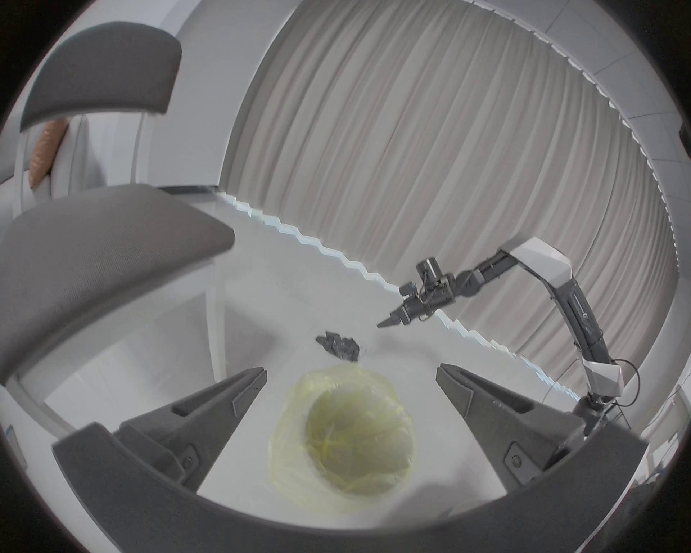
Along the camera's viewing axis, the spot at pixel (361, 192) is one hundred thirty-three centimetres out.
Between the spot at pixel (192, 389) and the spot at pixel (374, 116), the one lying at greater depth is the spot at pixel (374, 116).
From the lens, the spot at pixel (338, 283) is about one hundred eighteen centimetres away.
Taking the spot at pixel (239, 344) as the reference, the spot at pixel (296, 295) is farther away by thirty-five centimetres.
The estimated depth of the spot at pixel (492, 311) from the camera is one hundred twenty-five centimetres.
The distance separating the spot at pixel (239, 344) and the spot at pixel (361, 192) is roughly one hundred twenty-six centimetres.
